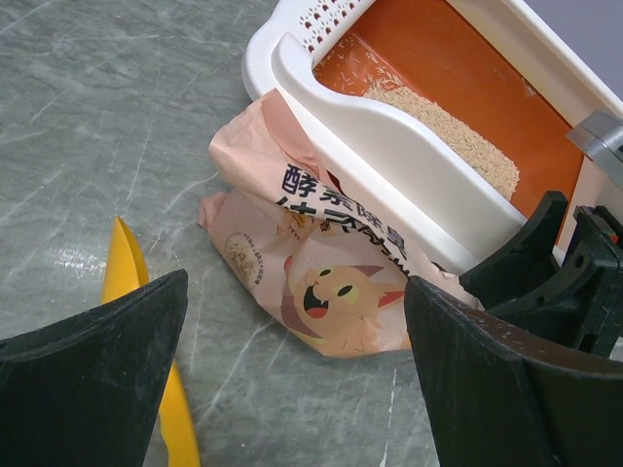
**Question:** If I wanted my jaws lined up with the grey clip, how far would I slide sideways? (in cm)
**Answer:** 16.3 to the right

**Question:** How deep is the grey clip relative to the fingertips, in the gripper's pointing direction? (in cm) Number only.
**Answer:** 9.6

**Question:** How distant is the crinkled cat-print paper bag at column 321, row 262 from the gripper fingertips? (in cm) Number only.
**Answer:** 13.6

